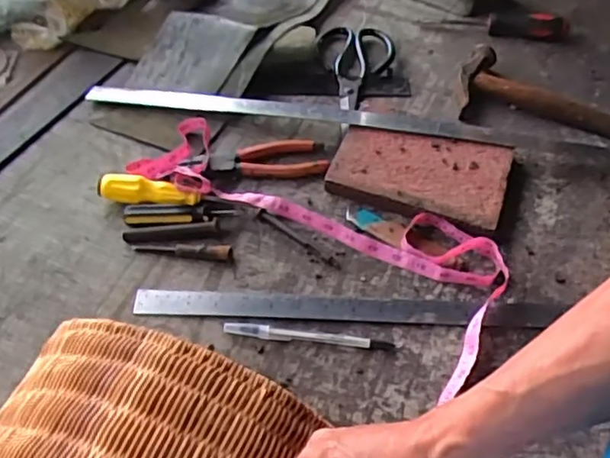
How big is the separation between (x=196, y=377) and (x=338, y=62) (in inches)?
19.51

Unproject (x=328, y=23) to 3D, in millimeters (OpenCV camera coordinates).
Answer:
(33, -293, 870)

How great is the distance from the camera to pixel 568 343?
1.190 ft

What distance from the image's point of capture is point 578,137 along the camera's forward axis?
2.408 ft

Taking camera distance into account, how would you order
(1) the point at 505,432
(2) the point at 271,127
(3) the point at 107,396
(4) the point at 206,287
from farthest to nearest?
(2) the point at 271,127 > (4) the point at 206,287 > (3) the point at 107,396 > (1) the point at 505,432

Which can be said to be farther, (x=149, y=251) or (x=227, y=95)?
(x=227, y=95)

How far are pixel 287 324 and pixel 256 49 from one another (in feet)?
1.256

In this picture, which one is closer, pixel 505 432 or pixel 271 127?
pixel 505 432

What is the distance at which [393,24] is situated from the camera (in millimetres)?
883

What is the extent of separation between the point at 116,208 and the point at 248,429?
0.976ft

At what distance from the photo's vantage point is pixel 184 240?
61.5 centimetres

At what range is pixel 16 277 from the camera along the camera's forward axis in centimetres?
58.6

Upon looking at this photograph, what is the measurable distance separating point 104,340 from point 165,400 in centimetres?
8.1

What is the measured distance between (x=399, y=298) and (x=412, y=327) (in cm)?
3.1

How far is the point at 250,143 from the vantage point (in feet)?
2.383

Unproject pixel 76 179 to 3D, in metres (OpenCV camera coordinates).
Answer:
(-0.250, -0.054, 0.670)

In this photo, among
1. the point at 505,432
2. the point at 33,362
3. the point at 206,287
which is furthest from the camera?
the point at 206,287

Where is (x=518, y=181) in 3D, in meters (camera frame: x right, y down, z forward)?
(0.239, -0.053, 0.684)

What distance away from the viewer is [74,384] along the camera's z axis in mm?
459

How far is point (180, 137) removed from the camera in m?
0.700

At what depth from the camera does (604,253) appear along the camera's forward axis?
2.078 feet

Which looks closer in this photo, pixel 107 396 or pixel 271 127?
pixel 107 396

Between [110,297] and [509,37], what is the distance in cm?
63.7
